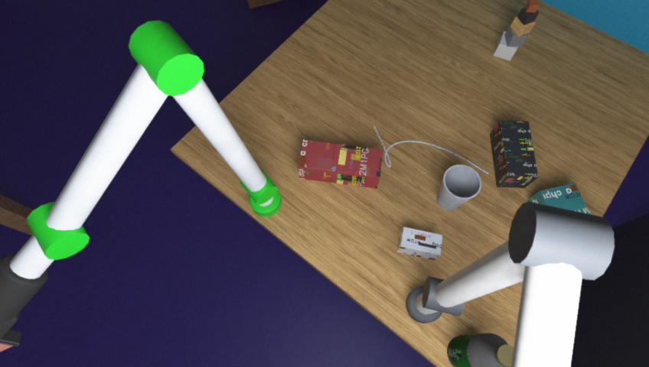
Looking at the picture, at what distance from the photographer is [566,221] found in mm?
308

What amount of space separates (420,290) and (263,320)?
955 mm

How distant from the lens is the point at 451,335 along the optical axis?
0.786m

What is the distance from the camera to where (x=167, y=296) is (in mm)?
1611

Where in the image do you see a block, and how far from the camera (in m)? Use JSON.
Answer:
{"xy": [526, 16], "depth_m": 0.918}

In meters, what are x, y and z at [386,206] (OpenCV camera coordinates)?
(0.140, 0.051, 0.893)

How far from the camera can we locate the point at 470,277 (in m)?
0.475

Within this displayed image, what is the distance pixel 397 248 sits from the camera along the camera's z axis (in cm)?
84.6

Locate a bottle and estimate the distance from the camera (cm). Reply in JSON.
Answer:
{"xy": [480, 351], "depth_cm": 62.5}

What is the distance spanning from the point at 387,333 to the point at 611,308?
756 millimetres

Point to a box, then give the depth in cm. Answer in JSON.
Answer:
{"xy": [513, 154], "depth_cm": 86.5}

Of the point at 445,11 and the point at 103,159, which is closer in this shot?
the point at 103,159

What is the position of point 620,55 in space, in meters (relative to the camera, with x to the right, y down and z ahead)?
(0.785, -0.340, 1.045)

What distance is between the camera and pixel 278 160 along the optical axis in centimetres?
94.1

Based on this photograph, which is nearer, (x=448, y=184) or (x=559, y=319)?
(x=559, y=319)

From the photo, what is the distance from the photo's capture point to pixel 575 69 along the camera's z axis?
103.0 centimetres

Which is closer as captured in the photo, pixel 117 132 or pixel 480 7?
pixel 117 132

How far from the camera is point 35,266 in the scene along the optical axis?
0.519 metres

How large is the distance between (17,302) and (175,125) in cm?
150.3

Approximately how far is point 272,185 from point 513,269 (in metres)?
0.505
